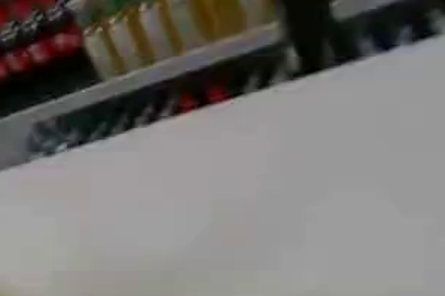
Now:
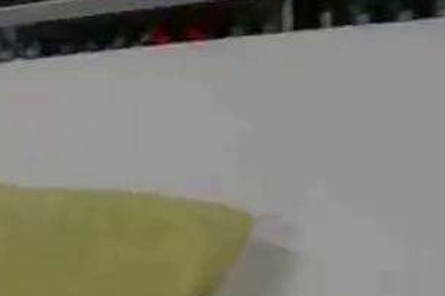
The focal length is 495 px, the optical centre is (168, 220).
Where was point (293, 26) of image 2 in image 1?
[300, 69]
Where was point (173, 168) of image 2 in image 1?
[212, 215]
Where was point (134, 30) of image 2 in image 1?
[159, 98]
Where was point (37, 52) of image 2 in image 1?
[78, 135]
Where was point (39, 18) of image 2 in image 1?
[75, 107]
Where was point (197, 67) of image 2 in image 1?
[218, 127]
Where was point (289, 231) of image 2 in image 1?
[311, 246]
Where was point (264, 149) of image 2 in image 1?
[282, 185]
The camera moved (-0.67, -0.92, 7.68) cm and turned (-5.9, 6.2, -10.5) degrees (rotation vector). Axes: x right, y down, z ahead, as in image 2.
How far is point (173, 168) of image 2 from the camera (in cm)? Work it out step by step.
Same point in image 1: (212, 215)
Lens distortion: small
Corrected for the turn = (212, 215) rotated by (5.9, -6.2, 10.5) degrees = (164, 167)
Shift in x = 164 − 173 = -9 px, too small to triangulate
Depth by eye ≈ 33.9 cm
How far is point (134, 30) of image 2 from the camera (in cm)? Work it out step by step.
Same point in image 1: (159, 98)
Lens distortion: small
Corrected for the turn = (159, 98) rotated by (5.9, -6.2, 10.5) degrees = (132, 37)
Shift in y = 37 − 30 = 7 px, too small to triangulate
Depth by eye ≈ 123.0 cm
